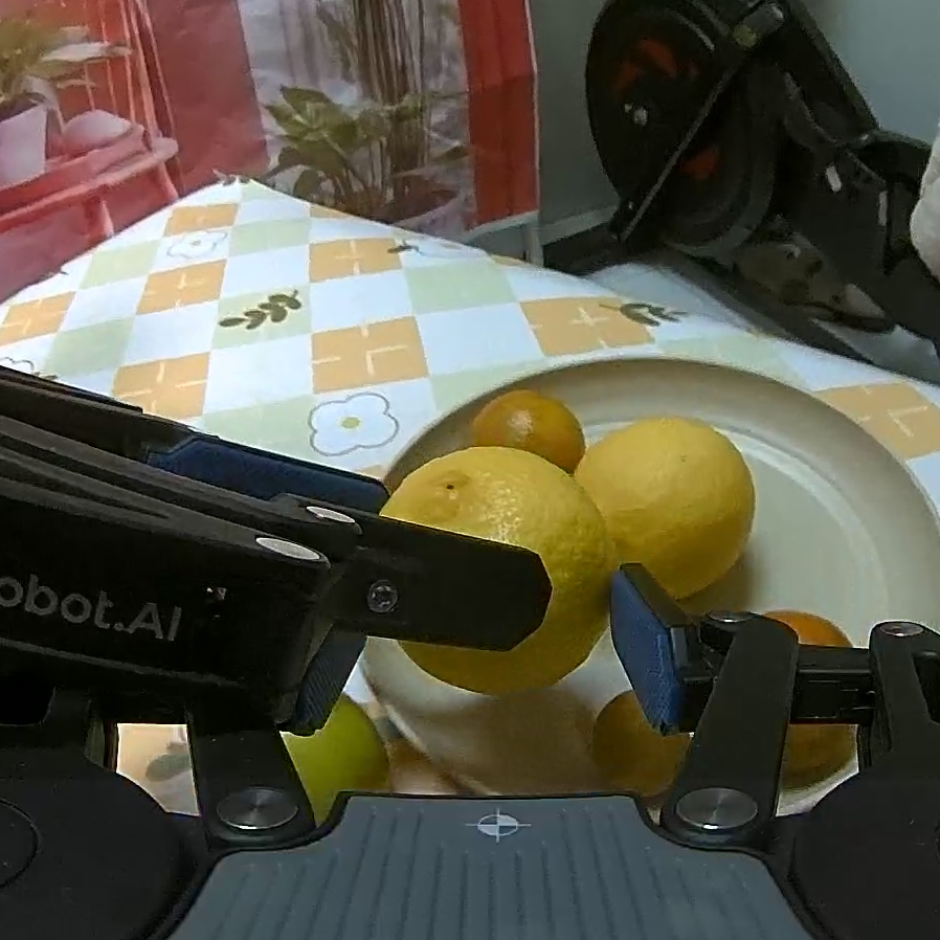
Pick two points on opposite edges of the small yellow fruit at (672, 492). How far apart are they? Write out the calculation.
Real size ≈ 5.3 cm
Edge pixels: (635, 423), (719, 578)
Size in the image = √((719 - 635)² + (578 - 423)²) = 176 px
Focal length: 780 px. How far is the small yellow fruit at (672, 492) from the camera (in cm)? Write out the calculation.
Distance from the camera = focal length · real size / size in the image = 780 · 5.3 / 176 = 23.5 cm
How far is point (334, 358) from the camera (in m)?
0.382
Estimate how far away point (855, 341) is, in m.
1.160
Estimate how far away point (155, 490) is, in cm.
8.9
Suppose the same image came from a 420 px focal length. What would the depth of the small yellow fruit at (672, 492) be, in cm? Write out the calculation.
Distance from the camera = focal length · real size / size in the image = 420 · 5.3 / 176 = 12.6 cm
